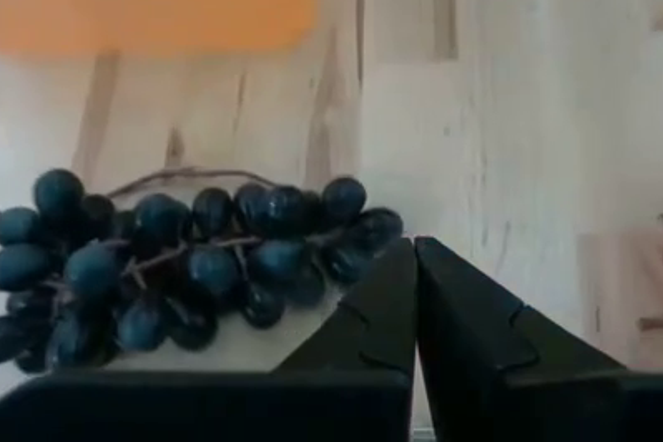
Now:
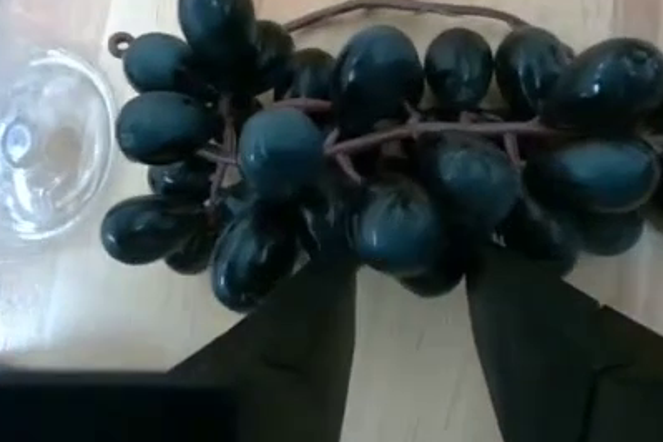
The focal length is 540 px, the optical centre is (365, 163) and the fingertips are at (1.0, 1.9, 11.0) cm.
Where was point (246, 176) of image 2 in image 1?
[74, 295]
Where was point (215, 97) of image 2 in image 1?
[57, 244]
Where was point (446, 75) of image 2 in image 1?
[202, 216]
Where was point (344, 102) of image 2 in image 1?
[135, 240]
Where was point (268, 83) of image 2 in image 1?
[97, 232]
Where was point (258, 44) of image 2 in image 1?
[88, 209]
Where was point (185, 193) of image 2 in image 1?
[33, 311]
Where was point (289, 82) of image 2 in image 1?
[110, 230]
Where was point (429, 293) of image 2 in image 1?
[194, 348]
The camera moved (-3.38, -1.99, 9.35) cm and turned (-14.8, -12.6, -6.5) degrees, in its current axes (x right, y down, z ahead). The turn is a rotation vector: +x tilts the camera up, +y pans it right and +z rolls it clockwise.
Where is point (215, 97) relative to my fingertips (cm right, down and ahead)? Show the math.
In image 1: (57, 244)
Lens distortion: small, but the shift is too small to rely on once the turn is undone
Estimated depth ≈ 12.6 cm
Right of the camera = (x − centre x) × depth / focal length = (215 − 365) × 12.6 / 540 = -3.5 cm
Down from the camera = (y − centre y) × depth / focal length = (97 − 163) × 12.6 / 540 = -1.5 cm
Offset = (right, down, depth) − fingertips = (-3.5, -1.5, 12.6) − (1.0, 1.9, 11.0) = (-4.5, -3.4, 1.6) cm
If I closed now, would that point be between the fingertips? no
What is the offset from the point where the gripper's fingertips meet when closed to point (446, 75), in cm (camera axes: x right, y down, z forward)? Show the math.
In image 1: (202, 216)
Lens distortion: small
With the camera's turn undone = (202, 216) rotated by (14.8, 12.6, 6.5) degrees = (328, 64)
Shift in x = 328 − 446 = -118 px
Pixels from centre = 328 − 365 = -37 px
Depth = (focal length × move right − pixels from centre × move ahead) / shift = (540 × (-3.38) − (-37) × 9.35) / (-118) = (-1825.2 − (-345.95)) / (-118) = -1479.25 / (-118) = 12.5 cm
Right of the camera = (x − centre x) × depth / focal length = (446 − 365) × 12.5 / 540 = 1.9 cm
Down from the camera = (y − centre y) × depth / focal length = (75 − 163) × 12.5 / 540 = -2.0 cm
Offset = (right, down, depth) − fingertips = (1.9, -2.0, 12.5) − (1.0, 1.9, 11.0) = (0.9, -3.9, 1.5) cm
If I closed now, would that point be between the fingertips? no
